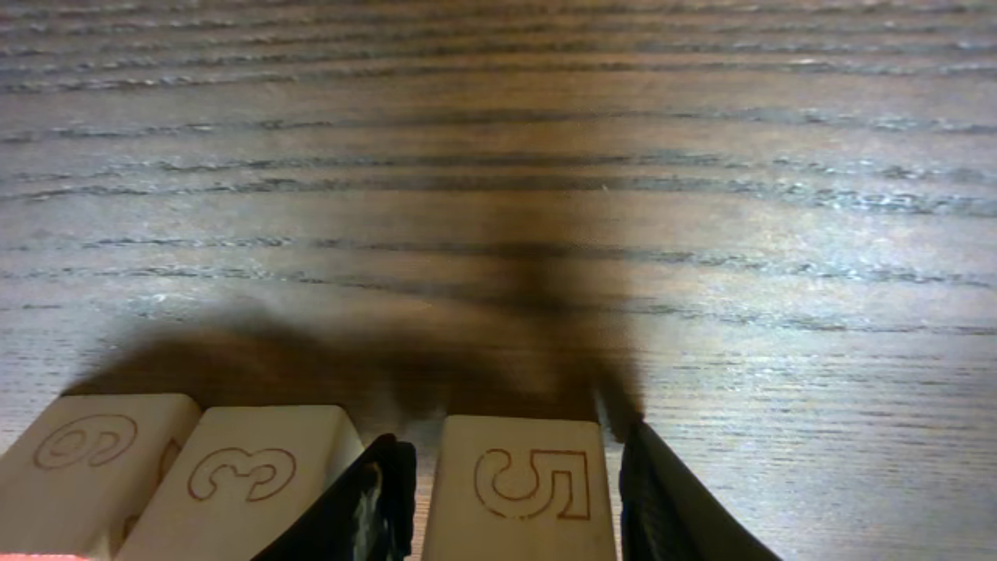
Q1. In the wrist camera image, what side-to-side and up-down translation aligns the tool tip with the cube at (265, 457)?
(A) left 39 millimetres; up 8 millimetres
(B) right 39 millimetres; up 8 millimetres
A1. (A)

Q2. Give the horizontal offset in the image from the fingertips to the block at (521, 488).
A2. right 5 millimetres

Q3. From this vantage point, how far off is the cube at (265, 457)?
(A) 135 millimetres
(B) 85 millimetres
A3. (B)

